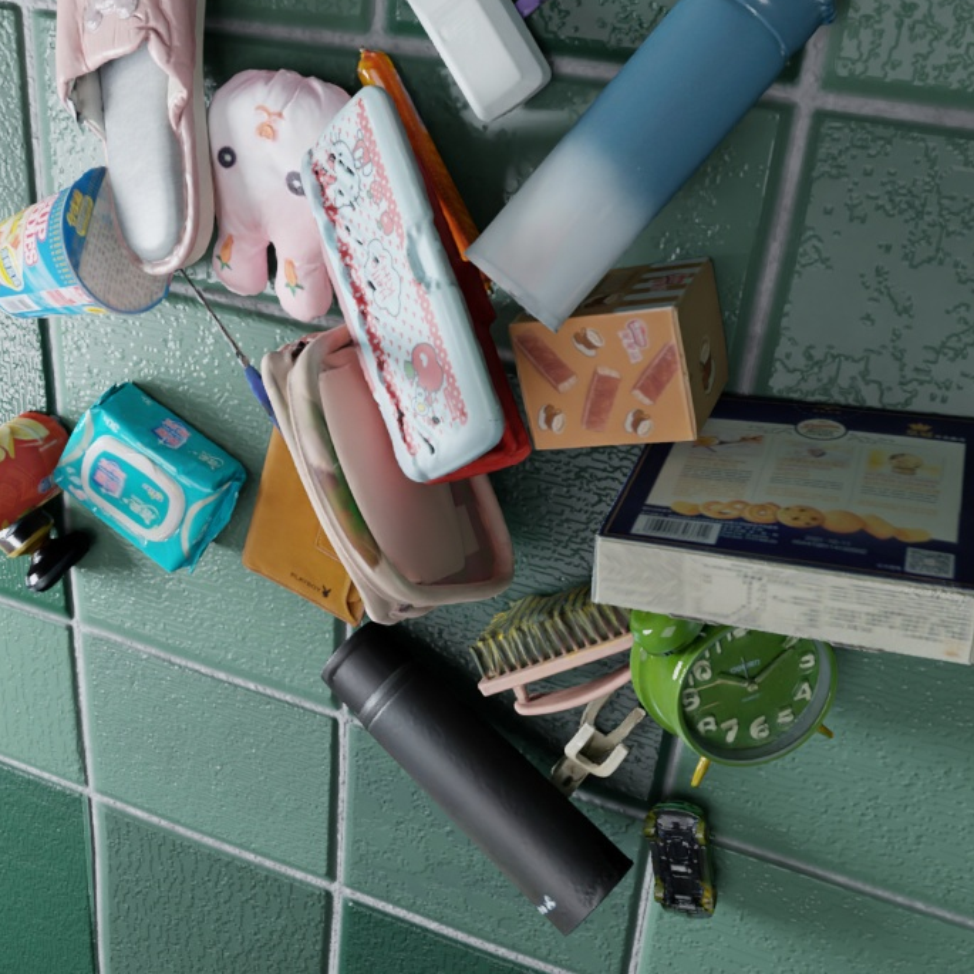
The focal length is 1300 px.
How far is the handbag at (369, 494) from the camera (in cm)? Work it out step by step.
Edge pixels: (326, 330), (453, 604)
Actual span across the view ~ 17.3 cm
Apparent span = sqrt((453 - 326)**2 + (604 - 330)**2) = 302 px
Depth = focal length * actual span / apparent span = 1300 * 17.3 / 302 = 74.5 cm
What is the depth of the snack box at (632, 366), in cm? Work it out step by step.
Edge pixels: (512, 354), (726, 354)
Actual span across the view ~ 12.1 cm
Apparent span = 726 - 512 = 214 px
Depth = focal length * actual span / apparent span = 1300 * 12.1 / 214 = 73.5 cm
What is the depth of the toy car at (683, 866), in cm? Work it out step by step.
Edge pixels: (673, 801), (689, 916)
Actual span across the view ~ 8.0 cm
Apparent span = sqrt((689 - 673)**2 + (916 - 801)**2) = 116 px
Depth = focal length * actual span / apparent span = 1300 * 8.0 / 116 = 89.7 cm
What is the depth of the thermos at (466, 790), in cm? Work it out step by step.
Edge pixels: (351, 635), (601, 901)
Actual span across the view ~ 25.6 cm
Apparent span = sqrt((601 - 351)**2 + (901 - 635)**2) = 365 px
Depth = focal length * actual span / apparent span = 1300 * 25.6 / 365 = 91.2 cm
